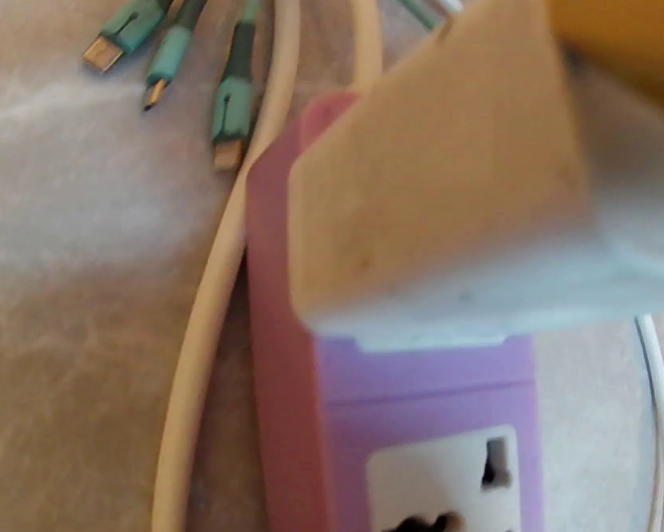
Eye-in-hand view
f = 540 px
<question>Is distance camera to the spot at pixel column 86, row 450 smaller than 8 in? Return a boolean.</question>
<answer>true</answer>
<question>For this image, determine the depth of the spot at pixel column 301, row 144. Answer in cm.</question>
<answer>9.6 cm</answer>
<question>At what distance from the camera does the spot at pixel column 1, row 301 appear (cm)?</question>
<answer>8.9 cm</answer>
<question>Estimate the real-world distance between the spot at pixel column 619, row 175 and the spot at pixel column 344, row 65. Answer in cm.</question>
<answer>12.4 cm</answer>
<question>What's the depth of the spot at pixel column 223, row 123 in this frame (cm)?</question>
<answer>11.8 cm</answer>
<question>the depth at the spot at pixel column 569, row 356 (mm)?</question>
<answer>172 mm</answer>
